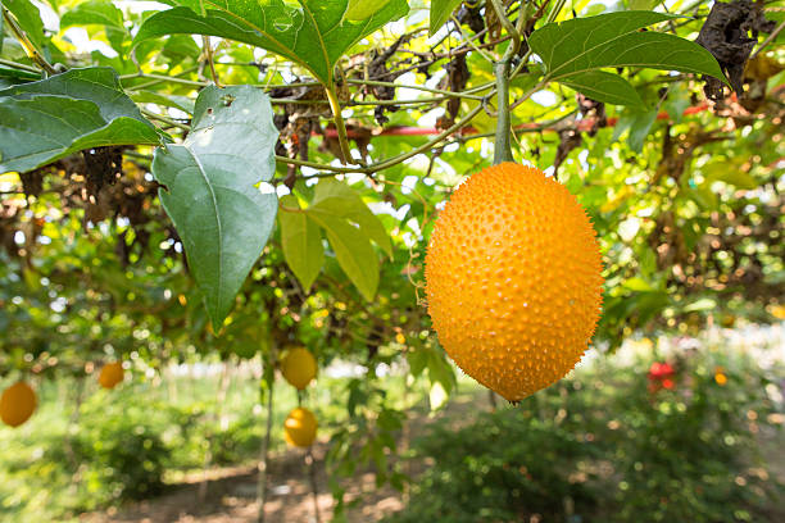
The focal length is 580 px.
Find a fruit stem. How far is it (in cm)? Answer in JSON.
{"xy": [502, 114], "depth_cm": 38.0}
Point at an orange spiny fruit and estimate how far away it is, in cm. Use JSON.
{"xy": [513, 278], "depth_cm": 34.9}
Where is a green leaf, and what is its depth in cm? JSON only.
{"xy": [222, 189], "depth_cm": 28.7}
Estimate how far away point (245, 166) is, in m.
0.297
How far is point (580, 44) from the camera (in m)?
0.375
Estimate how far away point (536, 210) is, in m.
0.359
